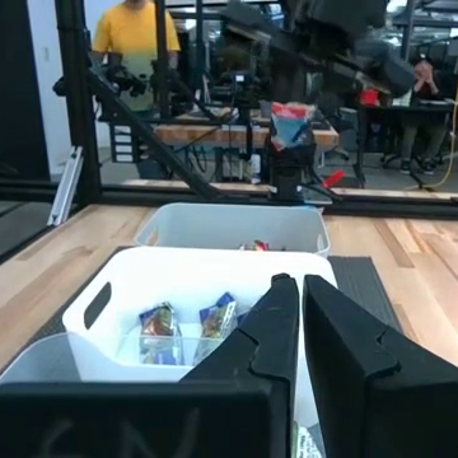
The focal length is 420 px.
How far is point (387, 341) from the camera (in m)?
0.070
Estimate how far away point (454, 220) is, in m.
0.740
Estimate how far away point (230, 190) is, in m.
0.811
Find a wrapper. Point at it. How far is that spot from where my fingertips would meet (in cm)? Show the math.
Where the fingertips would meet: pixel (310, 299), depth ≈ 10.9 cm
Wrapper: pixel (162, 345), depth ≈ 34.1 cm
Forward = object depth - fingertip depth = 34.1 - 10.9 = 23.2 cm
Right of the fingertips ≈ -10.0 cm
Down from the fingertips ≈ 7.7 cm
Distance = √(forward² + right² + down²) = √(23.2² + (-10.0)² + 7.7²) = 26.4 cm
